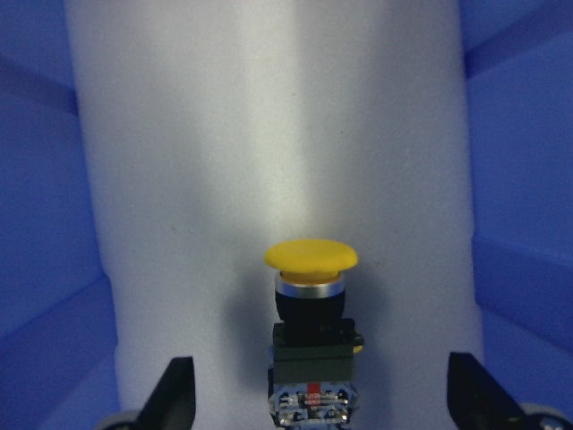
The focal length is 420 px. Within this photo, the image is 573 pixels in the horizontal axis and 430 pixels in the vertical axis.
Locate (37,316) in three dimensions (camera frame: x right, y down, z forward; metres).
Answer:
(-0.082, 0.033, 0.136)

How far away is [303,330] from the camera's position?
0.17 m

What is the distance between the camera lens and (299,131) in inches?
7.49

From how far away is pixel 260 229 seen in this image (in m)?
0.19

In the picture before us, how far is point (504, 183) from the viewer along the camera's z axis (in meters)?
0.17

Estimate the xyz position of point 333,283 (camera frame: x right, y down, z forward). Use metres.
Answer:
(0.018, 0.027, 0.166)

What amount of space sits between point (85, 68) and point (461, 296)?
20.1 cm

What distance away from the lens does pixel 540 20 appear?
0.14 m

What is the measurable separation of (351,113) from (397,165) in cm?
3.2

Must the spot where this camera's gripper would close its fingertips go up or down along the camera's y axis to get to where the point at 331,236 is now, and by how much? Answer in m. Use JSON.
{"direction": "up", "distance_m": 0.048}

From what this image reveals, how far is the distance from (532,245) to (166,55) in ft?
0.56

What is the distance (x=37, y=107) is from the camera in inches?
5.78

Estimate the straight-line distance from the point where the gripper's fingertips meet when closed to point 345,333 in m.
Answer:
0.02

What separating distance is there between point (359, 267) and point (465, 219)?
0.06 m

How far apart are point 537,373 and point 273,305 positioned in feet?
0.36

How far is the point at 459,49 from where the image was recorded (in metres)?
0.19

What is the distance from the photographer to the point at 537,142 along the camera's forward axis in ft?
0.49

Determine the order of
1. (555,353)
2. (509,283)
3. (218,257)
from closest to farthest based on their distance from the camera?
(555,353)
(509,283)
(218,257)

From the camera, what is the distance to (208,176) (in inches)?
7.46

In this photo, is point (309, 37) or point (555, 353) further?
point (309, 37)

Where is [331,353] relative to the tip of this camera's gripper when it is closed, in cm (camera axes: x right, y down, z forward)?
(0.6, -0.2, 0.7)

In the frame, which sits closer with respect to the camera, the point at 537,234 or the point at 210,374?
the point at 537,234

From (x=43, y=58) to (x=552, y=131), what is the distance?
18.3cm

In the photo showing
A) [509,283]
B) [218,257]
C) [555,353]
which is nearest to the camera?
[555,353]

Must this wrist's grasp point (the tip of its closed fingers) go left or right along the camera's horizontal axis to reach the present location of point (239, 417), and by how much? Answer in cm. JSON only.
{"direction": "left", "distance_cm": 3.5}

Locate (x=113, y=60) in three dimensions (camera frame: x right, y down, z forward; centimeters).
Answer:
(-7.7, -6.8, 18.3)
